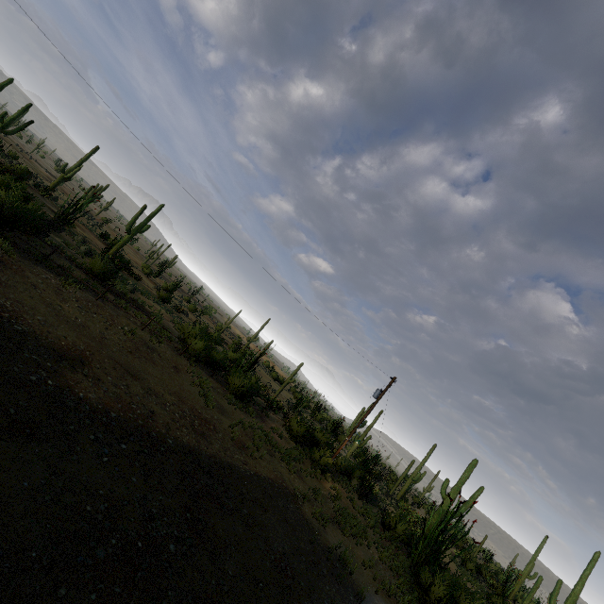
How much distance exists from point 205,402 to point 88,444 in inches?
328

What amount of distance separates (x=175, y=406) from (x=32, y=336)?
201 inches

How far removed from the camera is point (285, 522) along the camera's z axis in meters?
10.1

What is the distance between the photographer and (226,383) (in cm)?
2058

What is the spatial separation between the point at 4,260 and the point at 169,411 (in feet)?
24.8

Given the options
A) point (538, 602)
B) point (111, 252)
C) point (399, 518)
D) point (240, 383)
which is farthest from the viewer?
point (538, 602)

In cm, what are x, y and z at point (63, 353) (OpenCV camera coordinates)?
(-626, 135, 793)

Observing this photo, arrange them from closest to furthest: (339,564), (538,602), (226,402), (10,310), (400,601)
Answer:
(10,310)
(339,564)
(400,601)
(226,402)
(538,602)

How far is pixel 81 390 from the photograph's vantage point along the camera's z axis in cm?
705

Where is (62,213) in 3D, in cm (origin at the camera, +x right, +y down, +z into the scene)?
(-2351, -867, 2967)

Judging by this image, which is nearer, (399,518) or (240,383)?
(240,383)

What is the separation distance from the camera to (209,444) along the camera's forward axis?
1058cm

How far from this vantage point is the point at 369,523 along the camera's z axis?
732 inches

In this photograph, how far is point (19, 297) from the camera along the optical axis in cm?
863

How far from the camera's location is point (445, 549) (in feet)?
57.4

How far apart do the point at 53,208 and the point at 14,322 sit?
41.2 meters

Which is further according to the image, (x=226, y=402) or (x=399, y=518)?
(x=399, y=518)

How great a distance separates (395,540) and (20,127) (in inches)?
1788

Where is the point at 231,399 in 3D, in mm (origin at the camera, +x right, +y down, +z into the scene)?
(-3943, 5478, 16938)

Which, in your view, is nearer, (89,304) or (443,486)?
(89,304)

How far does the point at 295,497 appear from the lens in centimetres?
1284

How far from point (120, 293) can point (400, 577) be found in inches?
913

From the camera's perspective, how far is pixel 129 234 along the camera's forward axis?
2856 centimetres
